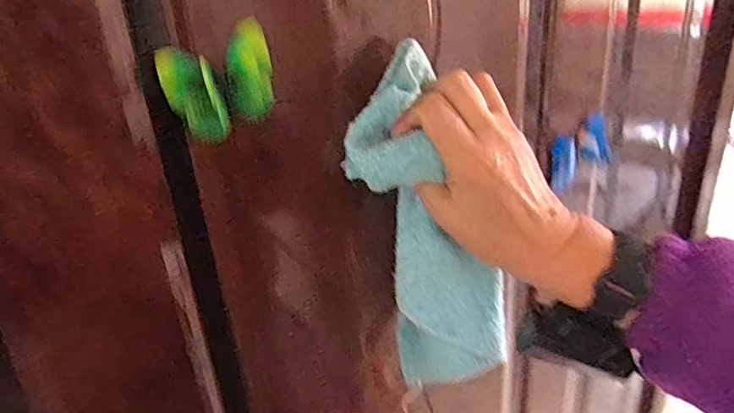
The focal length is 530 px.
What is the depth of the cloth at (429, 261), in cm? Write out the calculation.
Opposite edges: (398, 43), (492, 368)
True span ≈ 22.9 cm
Apparent span = √((492 − 398)² + (368 − 43)²) = 338 px
Depth = focal length × true span ÷ apparent span = 530 × 22.9 ÷ 338 = 35.9 cm
